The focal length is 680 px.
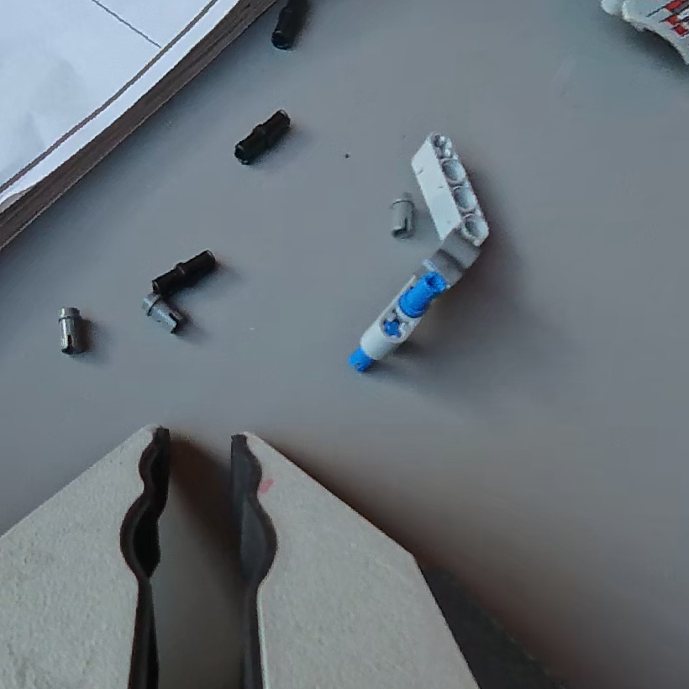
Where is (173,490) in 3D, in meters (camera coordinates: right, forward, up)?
(-0.038, 0.145, -0.032)

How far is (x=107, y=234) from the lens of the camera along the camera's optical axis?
17.0cm

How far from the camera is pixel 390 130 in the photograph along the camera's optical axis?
20.1 centimetres

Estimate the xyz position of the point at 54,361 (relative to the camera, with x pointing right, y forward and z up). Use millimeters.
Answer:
(-68, 152, -4)

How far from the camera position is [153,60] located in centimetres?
18.5

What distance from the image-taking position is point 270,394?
16.0 cm

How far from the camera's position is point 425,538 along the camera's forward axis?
153mm

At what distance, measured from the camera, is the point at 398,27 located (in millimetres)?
217

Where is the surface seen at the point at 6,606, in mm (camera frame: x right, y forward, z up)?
(-43, 76, -33)

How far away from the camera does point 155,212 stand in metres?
0.176

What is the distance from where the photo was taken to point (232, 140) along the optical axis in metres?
0.190

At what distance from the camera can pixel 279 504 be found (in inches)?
4.11
